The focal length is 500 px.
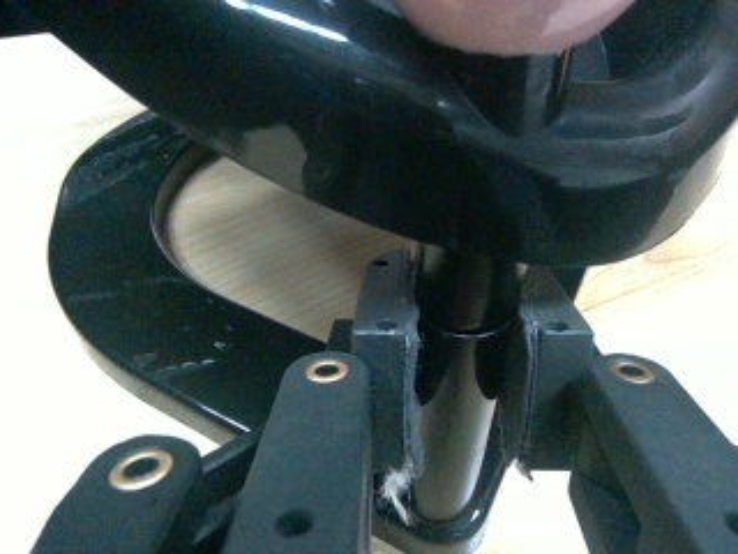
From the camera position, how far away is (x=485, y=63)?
57 millimetres

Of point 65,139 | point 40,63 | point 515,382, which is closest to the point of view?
point 515,382

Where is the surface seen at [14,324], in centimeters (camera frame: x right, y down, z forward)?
(-12.6, 1.7, 18.7)

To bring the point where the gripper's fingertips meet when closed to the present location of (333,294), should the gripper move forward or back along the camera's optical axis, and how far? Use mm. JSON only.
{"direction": "forward", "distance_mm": 82}

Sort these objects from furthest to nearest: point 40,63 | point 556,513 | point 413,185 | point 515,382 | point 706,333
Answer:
point 40,63 > point 706,333 > point 556,513 > point 515,382 > point 413,185

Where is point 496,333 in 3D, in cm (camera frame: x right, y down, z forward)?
(2.2, 0.9, 8.3)

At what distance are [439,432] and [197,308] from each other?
0.360 feet

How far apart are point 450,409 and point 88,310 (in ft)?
0.451

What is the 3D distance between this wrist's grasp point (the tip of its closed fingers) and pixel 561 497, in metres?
0.065

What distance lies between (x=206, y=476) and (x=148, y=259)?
0.481ft

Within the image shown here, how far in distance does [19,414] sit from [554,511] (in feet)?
0.520

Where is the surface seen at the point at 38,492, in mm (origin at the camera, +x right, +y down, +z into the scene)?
(-88, 58, 139)

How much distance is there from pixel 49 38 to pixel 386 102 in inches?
19.53

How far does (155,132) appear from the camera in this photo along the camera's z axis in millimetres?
259

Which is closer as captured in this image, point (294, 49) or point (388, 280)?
point (294, 49)

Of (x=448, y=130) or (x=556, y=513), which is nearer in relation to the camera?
(x=448, y=130)

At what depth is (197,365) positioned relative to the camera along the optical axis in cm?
15.6

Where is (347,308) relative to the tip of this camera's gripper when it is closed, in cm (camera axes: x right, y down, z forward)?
(-2.5, 0.4, 7.6)

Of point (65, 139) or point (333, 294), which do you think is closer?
point (333, 294)

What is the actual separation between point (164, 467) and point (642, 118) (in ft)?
0.254

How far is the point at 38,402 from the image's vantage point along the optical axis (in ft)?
0.529

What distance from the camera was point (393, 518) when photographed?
10.6cm

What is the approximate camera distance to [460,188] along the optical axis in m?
0.062

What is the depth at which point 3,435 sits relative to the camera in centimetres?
15.3

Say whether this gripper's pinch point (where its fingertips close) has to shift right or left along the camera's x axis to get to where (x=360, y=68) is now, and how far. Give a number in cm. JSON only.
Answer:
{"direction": "left", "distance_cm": 1.9}

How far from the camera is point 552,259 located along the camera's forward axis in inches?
2.45

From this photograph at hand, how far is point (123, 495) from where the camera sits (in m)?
0.056
